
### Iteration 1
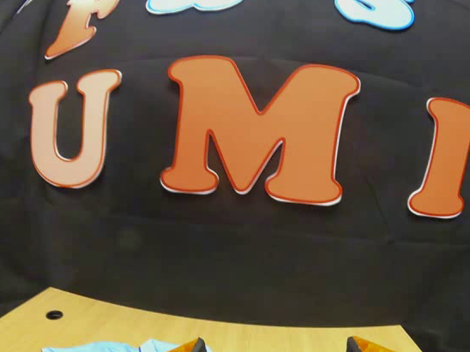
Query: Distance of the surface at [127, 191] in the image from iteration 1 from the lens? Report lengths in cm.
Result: ~56.6 cm.
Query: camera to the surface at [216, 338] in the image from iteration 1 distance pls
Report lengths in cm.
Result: ~52.4 cm.

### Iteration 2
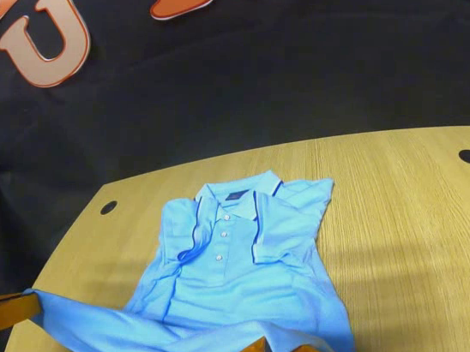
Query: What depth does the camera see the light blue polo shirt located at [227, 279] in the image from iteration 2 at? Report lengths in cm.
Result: ~32.3 cm.
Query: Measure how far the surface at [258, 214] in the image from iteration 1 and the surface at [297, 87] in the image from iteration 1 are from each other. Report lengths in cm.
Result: ~29.2 cm.
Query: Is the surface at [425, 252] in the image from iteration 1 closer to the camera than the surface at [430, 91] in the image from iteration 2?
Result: No.
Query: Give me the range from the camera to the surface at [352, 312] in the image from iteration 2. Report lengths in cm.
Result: ~22.6 cm.
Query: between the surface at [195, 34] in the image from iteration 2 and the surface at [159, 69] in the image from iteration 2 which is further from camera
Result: The surface at [159, 69] in the image from iteration 2.
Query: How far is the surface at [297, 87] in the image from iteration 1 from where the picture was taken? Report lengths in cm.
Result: ~49.8 cm.
